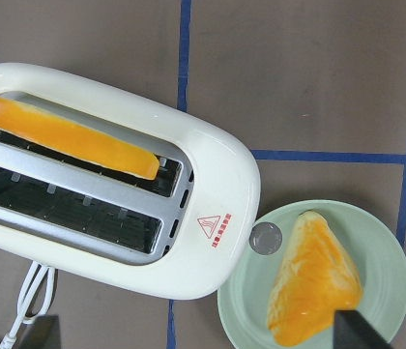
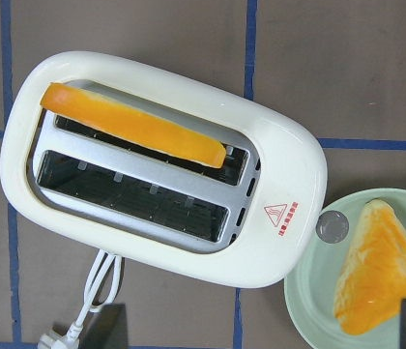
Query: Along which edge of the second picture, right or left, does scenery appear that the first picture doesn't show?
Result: left
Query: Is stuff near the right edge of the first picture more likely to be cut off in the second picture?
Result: yes
